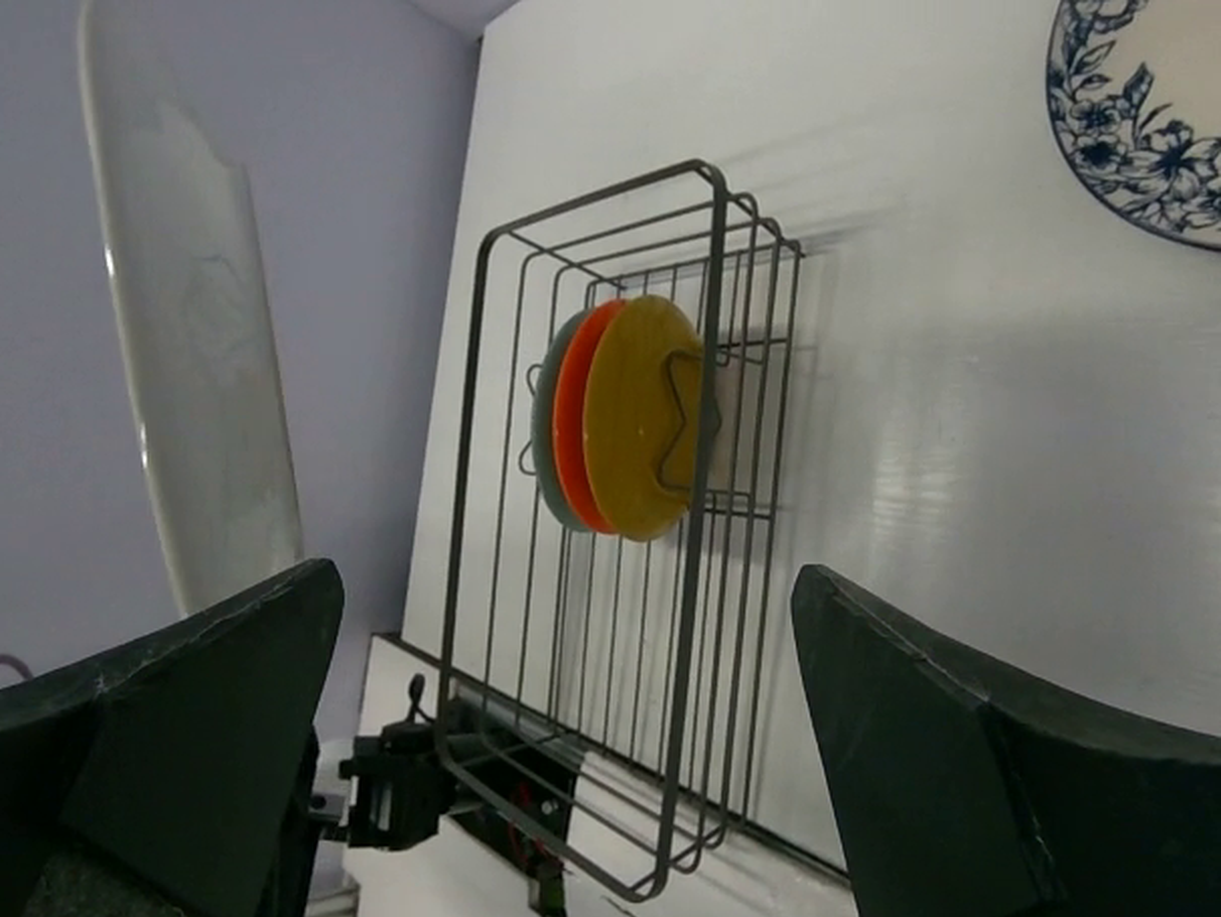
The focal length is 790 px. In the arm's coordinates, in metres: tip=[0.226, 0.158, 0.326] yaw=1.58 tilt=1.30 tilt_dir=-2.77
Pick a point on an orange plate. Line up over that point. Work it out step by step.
Orange plate: pixel (569, 398)
Where the gripper would land: (1160, 633)
Error right in the picture ~ -0.227 m
Error up in the picture ~ 0.138 m
Picture right, in the arm's axes = (cos(yaw), sin(yaw)) = (cos(1.58), sin(1.58)) = (-0.009, 1.000)
Picture up, in the arm's axes = (-sin(yaw), cos(yaw)) = (-1.000, -0.009)
Move = error right * picture right + error up * picture up = -0.227 * (-0.009, 1.000) + 0.138 * (-1.000, -0.009) = (-0.136, -0.228) m
Goal = tip + move = (0.226, 0.158) + (-0.136, -0.228) = (0.090, -0.070) m
Length of the move = sqrt((-0.136)**2 + (-0.228)**2) = 0.265 m
Lined up already (within 0.02 m)? 0.265 >= 0.02, so no
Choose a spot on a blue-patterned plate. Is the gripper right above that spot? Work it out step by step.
Blue-patterned plate: pixel (1133, 69)
Where the gripper would land: (1160, 633)
Error right in the picture ~ 0.035 m, ignoring height (the point only appears left of the landing spot because of the viewpoint)
Error up in the picture ~ 0.240 m
Picture right, in the arm's axes = (cos(yaw), sin(yaw)) = (cos(1.58), sin(1.58)) = (-0.009, 1.000)
Picture up, in the arm's axes = (-sin(yaw), cos(yaw)) = (-1.000, -0.009)
Move = error right * picture right + error up * picture up = 0.035 * (-0.009, 1.000) + 0.240 * (-1.000, -0.009) = (-0.240, 0.033) m
Goal = tip + move = (0.226, 0.158) + (-0.240, 0.033) = (-0.014, 0.191) m
Length of the move = sqrt((-0.240)**2 + 0.033**2) = 0.242 m
Lined up (within 0.02 m)? 0.242 >= 0.02, so no
